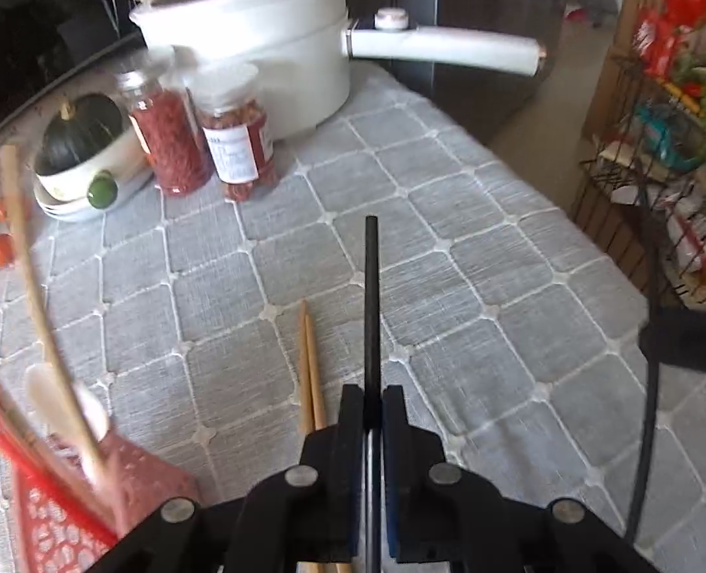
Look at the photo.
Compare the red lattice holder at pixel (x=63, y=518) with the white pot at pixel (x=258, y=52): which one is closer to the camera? The red lattice holder
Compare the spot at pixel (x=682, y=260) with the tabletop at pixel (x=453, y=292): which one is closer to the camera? The tabletop at pixel (x=453, y=292)
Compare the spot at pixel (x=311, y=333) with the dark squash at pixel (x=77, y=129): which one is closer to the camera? The spot at pixel (x=311, y=333)
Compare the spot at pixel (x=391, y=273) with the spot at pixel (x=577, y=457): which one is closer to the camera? The spot at pixel (x=577, y=457)
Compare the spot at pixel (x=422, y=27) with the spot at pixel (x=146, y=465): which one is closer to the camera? The spot at pixel (x=146, y=465)
